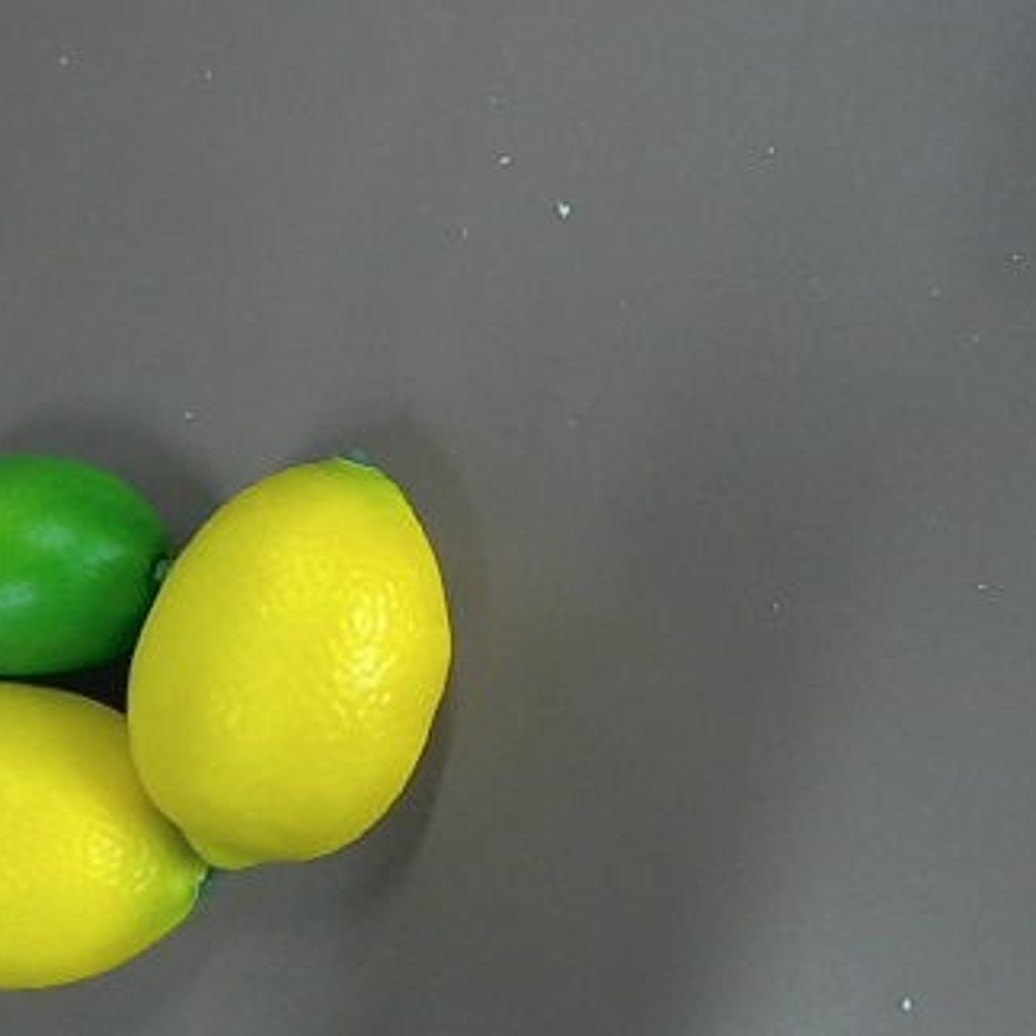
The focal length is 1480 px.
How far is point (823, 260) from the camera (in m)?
0.34
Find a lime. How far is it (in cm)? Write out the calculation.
Pixel: (14, 561)
Edges: (20, 455), (20, 676)
Size in pixels = 676 - 455 = 221 px
Real size: about 5.0 cm
Distance = focal length * real size / size in pixels = 1480 * 5.0 / 221 = 33.5 cm
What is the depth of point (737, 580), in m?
0.34
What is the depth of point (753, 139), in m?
0.35
